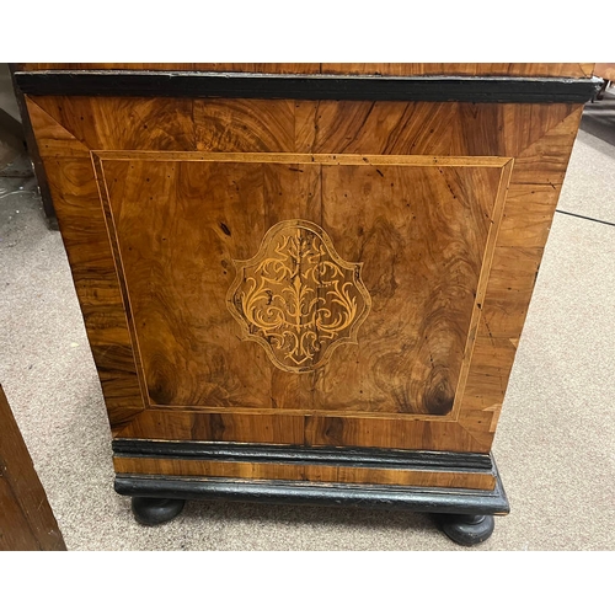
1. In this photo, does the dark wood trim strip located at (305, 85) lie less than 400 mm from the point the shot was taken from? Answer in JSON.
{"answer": false}
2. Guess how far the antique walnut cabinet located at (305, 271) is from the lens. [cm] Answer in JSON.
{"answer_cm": 109.0}
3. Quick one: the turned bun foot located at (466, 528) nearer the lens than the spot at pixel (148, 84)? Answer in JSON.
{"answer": false}
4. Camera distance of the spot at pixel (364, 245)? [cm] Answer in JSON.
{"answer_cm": 106.5}
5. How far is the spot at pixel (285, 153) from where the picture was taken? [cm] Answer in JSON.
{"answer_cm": 101.2}
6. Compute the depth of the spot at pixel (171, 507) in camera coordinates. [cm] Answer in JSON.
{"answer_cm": 133.1}
